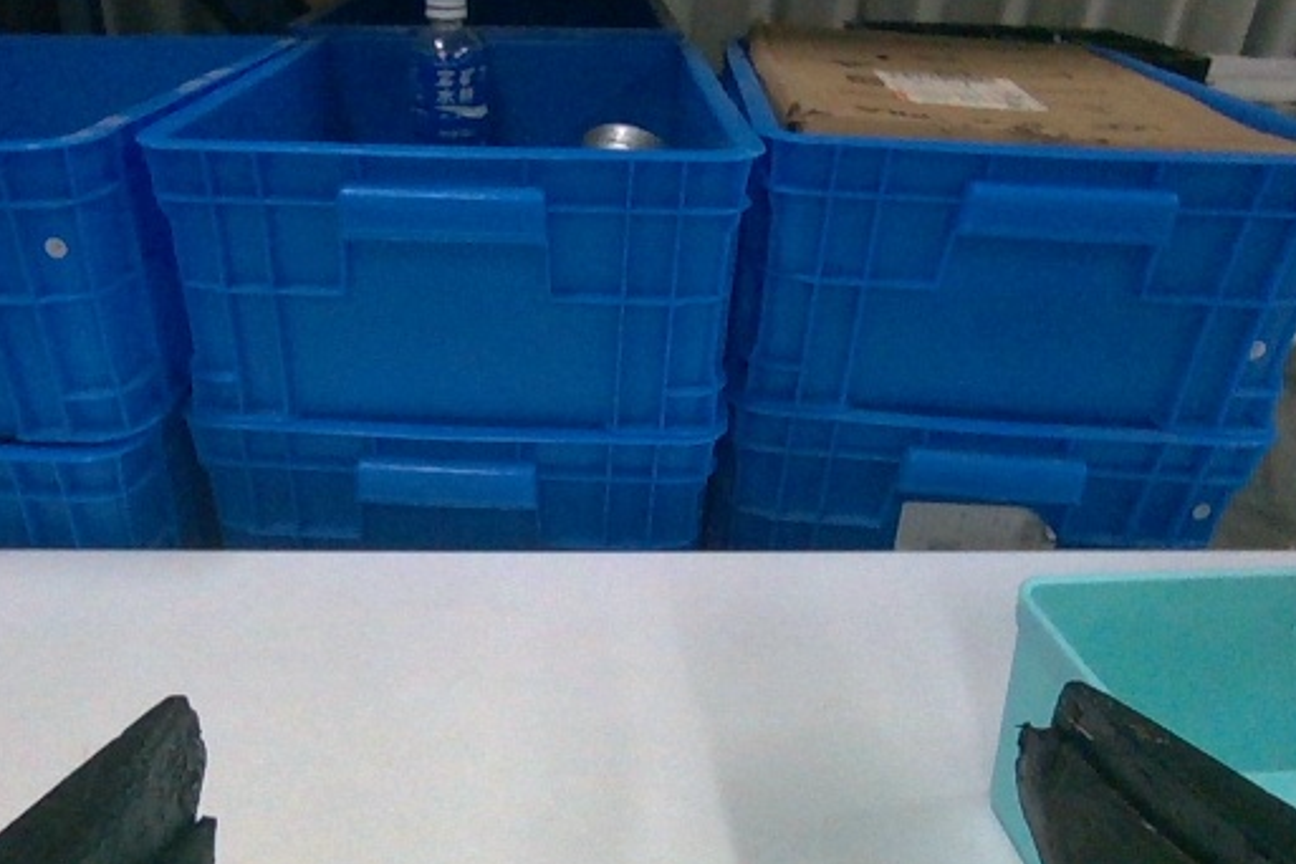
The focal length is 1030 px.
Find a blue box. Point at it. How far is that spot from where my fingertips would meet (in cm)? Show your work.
Where the fingertips would meet: at (630, 714), depth ~ 10.0 cm
Blue box: at (529, 279), depth ~ 53.5 cm
Forward = object depth - fingertip depth = 53.5 - 10.0 = 43.5 cm
Right of the fingertips ~ -1.5 cm
Down from the fingertips ~ -12.9 cm
Distance = sqrt(forward**2 + right**2 + down**2) = sqrt(43.5**2 + (-1.5)**2 + (-12.9)**2) = 45.4 cm
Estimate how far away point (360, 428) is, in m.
0.584
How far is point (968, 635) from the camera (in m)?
0.510
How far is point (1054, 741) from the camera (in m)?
0.101
